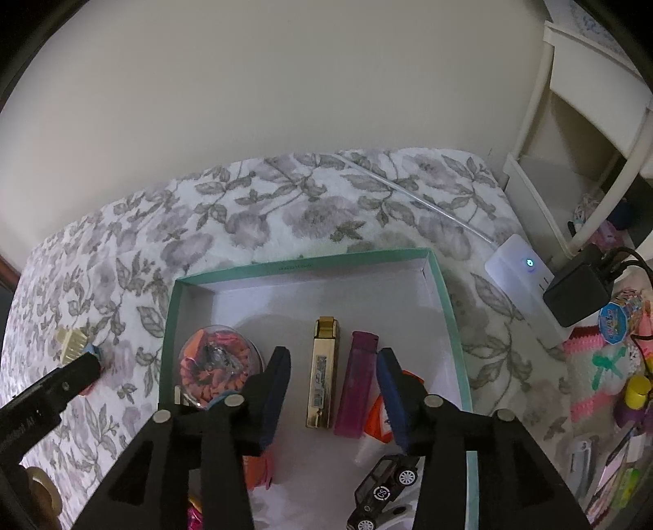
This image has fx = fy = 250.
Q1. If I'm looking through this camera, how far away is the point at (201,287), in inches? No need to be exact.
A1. 8 inches.

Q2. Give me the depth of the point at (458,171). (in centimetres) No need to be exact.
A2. 28 centimetres.

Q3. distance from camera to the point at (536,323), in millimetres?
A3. 176 millimetres.

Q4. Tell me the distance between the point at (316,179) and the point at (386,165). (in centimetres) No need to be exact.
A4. 9 centimetres.

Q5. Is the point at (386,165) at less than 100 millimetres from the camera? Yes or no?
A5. No.

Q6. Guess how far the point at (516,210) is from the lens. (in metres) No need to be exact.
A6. 0.32 metres.

